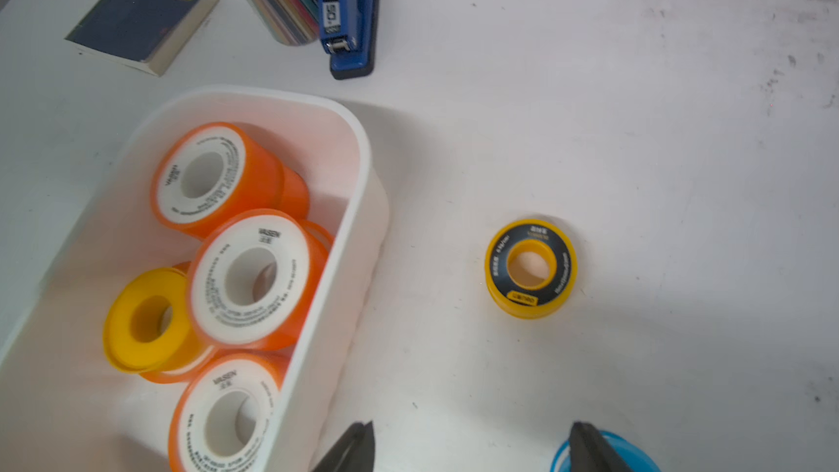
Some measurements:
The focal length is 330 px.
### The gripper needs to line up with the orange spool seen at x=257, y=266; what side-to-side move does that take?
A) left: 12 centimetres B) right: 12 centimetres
A

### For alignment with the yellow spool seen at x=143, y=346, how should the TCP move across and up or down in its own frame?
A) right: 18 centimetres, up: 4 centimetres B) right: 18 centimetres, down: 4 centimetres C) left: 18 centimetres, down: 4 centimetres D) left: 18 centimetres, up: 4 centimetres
C

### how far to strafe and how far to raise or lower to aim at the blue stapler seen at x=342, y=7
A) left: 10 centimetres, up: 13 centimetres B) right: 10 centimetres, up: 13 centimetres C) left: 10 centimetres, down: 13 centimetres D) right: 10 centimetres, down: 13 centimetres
A

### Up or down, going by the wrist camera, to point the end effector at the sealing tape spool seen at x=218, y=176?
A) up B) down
A

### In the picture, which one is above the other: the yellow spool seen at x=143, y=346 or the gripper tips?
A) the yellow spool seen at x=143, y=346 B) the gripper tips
A

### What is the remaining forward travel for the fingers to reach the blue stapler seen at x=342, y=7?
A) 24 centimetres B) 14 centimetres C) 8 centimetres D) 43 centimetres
A

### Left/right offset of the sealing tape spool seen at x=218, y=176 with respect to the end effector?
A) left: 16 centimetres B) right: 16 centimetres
A

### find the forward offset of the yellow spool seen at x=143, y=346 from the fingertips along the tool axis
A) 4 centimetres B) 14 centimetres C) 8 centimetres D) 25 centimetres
C

